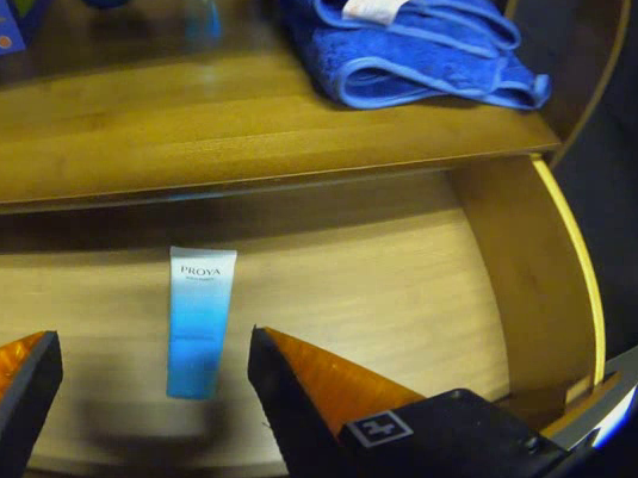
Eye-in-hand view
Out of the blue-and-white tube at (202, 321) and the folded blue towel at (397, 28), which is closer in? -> the folded blue towel
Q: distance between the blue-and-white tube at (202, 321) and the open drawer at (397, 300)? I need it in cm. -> 14.9 centimeters
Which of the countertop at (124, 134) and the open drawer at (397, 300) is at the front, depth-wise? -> the countertop
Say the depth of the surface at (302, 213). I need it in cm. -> 32.1 centimeters
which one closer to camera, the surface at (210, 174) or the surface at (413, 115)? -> the surface at (210, 174)
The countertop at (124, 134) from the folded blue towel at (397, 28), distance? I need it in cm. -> 18.3 centimeters
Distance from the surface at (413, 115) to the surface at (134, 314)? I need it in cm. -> 24.3 centimeters
